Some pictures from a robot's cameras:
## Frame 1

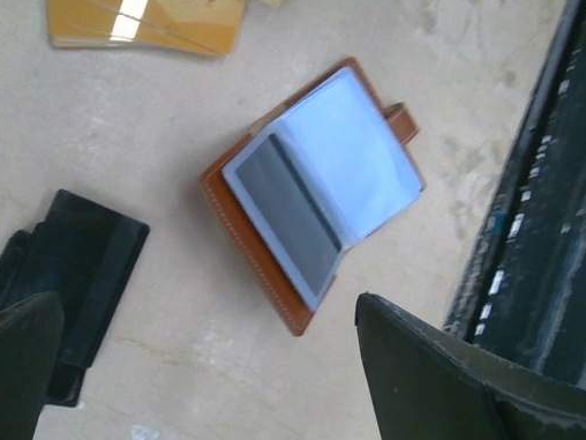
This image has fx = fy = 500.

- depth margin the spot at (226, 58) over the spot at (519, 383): 21.0 centimeters
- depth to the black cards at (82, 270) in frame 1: 25.4 centimeters
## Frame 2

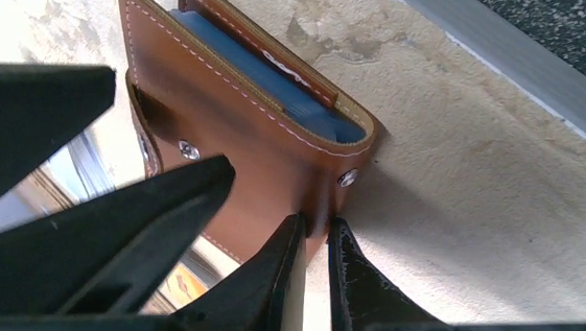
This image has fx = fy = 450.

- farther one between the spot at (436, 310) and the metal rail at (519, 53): The spot at (436, 310)
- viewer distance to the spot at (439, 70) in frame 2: 9.1 centimeters
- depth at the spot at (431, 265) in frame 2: 13.2 centimeters
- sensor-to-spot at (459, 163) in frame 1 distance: 37.3 centimeters
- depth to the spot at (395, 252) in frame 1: 35.3 centimeters
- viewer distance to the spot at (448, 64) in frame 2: 8.9 centimeters
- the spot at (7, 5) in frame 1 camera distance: 24.4 centimeters
